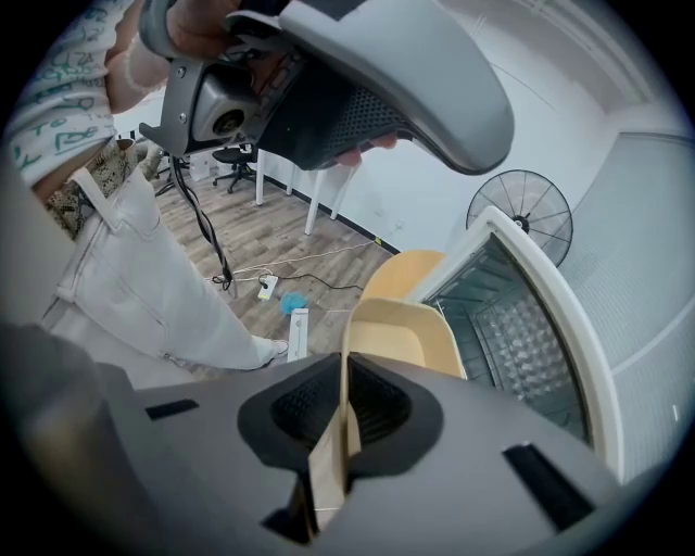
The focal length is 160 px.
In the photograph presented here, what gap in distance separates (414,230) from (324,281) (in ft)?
3.526

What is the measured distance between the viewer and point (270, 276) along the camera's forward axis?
44.78 inches

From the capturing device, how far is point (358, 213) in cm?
183.8

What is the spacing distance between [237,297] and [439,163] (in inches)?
74.92

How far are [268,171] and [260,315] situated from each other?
2318 mm

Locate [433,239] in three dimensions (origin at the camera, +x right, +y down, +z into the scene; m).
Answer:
(0.881, -0.367, 1.551)

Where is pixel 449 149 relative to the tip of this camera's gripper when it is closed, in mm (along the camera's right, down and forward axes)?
(50, -107, -53)

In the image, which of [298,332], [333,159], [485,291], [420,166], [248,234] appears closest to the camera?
[333,159]

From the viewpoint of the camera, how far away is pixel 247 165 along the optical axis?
199.2 centimetres

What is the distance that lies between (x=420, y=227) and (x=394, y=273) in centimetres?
136.4

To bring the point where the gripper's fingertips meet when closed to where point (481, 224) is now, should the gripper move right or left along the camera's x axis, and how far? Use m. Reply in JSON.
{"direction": "right", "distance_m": 0.187}

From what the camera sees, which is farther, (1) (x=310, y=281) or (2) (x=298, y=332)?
(1) (x=310, y=281)

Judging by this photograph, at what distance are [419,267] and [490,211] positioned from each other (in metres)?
0.346

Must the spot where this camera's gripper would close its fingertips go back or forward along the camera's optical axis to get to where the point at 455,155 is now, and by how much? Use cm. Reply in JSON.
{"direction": "back", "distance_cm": 5.2}

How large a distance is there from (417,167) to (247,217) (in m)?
1.771

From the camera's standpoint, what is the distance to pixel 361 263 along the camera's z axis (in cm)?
159.5

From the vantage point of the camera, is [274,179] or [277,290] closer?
[277,290]

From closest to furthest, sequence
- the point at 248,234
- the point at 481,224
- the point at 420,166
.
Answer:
the point at 481,224, the point at 420,166, the point at 248,234

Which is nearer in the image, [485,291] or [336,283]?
[485,291]

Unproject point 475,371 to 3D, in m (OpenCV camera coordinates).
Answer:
(0.310, 0.237, 0.306)

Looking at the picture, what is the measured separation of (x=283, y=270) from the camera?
1.244 metres

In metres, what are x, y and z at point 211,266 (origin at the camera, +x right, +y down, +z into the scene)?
(-1.048, -0.066, 1.041)

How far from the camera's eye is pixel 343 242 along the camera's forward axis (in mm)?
1728

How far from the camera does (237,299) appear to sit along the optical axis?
967 millimetres

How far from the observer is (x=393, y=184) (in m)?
1.460

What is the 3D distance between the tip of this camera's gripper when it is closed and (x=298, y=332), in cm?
18.1

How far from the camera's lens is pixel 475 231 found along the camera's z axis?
0.189 m
